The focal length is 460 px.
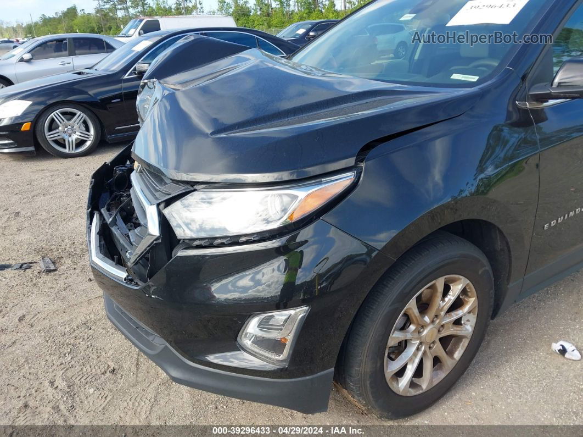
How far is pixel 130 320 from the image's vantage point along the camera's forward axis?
192cm

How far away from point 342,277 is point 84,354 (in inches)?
64.5

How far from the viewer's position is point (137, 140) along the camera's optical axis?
2.11 m

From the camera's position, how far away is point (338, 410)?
2.05 m

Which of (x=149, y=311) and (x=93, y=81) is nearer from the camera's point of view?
(x=149, y=311)

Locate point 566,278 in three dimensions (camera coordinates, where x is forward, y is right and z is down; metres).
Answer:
(2.98, 1.79, 0.39)

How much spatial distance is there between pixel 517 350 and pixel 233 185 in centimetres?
180

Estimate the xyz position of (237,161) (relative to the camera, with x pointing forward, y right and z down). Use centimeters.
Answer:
(152, -18, -19)

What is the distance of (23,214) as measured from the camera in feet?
13.9

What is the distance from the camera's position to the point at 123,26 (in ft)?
193

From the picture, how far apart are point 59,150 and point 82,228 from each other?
105 inches

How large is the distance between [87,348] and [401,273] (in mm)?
1769

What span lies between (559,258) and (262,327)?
1.60m

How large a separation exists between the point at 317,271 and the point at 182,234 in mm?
475

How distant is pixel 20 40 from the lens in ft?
116

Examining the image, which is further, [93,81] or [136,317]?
[93,81]

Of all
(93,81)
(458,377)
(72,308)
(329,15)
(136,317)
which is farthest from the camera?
(329,15)

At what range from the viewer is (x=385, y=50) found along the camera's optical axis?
8.34ft

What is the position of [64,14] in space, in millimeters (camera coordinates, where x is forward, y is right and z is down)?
(73812, -36510, -32758)

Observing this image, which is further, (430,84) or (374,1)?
(374,1)

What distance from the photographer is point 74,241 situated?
3.66 m

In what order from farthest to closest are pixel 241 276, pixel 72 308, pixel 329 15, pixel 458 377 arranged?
1. pixel 329 15
2. pixel 72 308
3. pixel 458 377
4. pixel 241 276

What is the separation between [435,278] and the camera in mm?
1753
